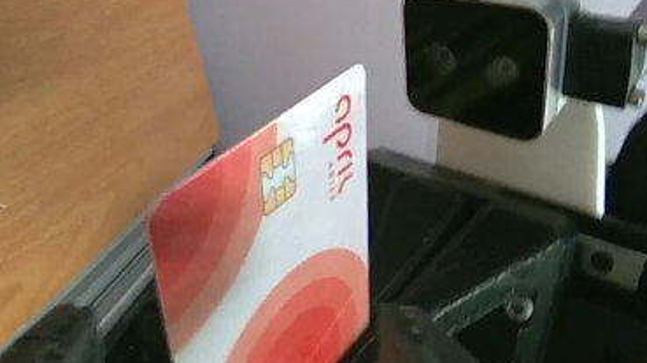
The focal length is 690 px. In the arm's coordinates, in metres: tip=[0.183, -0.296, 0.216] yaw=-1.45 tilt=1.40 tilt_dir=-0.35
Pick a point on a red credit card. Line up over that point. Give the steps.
Red credit card: at (265, 334)
Where the gripper would land: (174, 349)
Gap right in the image ≈ 0.023 m
Gap up in the image ≈ 0.008 m
Image right, in the arm's axes = (cos(yaw), sin(yaw)) = (cos(-1.45), sin(-1.45)) = (0.121, -0.993)
Image up, in the arm's axes = (-sin(yaw), cos(yaw)) = (0.993, 0.121)
Move = gap right × image right + gap up × image up = 0.023 × (0.121, -0.993) + 0.008 × (0.993, 0.121) = (0.011, -0.022) m
Target = tip + move = (0.183, -0.296) + (0.011, -0.022) = (0.194, -0.318) m
Length of the move = √(0.011² + (-0.022)²) = 0.025 m
Already lined up (within 0.02 m)? 0.025 ≥ 0.02, so no
